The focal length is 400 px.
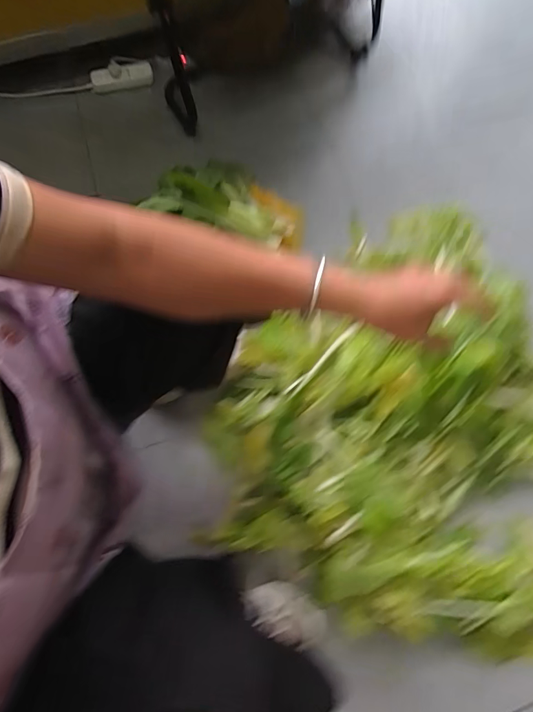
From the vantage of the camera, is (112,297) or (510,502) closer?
(112,297)

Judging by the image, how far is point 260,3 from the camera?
31.07 inches

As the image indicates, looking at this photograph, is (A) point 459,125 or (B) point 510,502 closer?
(B) point 510,502

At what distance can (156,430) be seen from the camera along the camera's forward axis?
786 mm

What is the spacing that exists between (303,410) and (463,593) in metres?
0.400

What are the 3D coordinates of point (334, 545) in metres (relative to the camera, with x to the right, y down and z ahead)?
(0.115, 0.324, 0.732)

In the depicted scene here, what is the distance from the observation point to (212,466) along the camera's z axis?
0.764 meters

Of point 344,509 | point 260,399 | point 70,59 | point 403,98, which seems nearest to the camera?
point 344,509

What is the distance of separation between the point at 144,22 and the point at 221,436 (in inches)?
37.58

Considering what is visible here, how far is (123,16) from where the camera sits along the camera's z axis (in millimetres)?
850

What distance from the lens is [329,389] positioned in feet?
2.490

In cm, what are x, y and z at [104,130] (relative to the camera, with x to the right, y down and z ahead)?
(-42.1, -58.1, 97.3)

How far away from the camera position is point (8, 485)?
0.763ft

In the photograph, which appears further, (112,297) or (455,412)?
(455,412)

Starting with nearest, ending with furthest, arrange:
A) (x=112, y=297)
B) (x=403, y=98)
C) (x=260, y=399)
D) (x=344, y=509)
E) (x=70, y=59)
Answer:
1. (x=112, y=297)
2. (x=344, y=509)
3. (x=260, y=399)
4. (x=70, y=59)
5. (x=403, y=98)

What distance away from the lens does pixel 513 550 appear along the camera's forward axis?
80.1 cm

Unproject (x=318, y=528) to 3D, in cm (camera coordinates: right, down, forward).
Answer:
(8.4, 28.8, 71.2)

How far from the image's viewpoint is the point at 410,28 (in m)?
1.153

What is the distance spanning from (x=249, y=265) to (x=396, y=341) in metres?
0.497

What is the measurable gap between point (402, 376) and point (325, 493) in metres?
0.250

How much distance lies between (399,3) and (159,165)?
33.46 inches

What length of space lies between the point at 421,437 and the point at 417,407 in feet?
0.206

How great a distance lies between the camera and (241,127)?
96.5 cm
